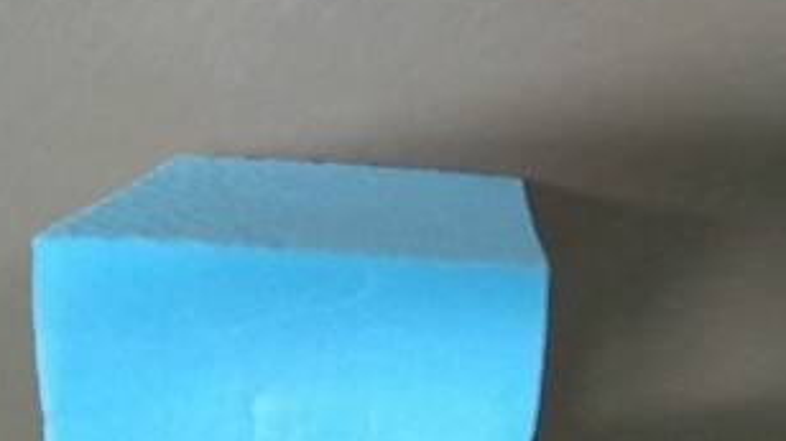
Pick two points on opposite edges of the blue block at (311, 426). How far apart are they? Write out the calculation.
Physical size ≈ 5.7 cm
Edges: (44, 426), (534, 426)
Size in the image = 534 − 44 = 490 px
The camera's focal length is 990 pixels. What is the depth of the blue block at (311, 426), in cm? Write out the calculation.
Distance = focal length × physical size / size in the image = 990 × 5.7 / 490 = 11.5 cm
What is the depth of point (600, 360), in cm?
16.4
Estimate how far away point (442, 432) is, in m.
0.114
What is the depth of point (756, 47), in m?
0.157
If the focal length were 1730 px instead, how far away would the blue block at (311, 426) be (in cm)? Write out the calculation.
Distance = focal length × physical size / size in the image = 1730 × 5.7 / 490 = 20.1 cm
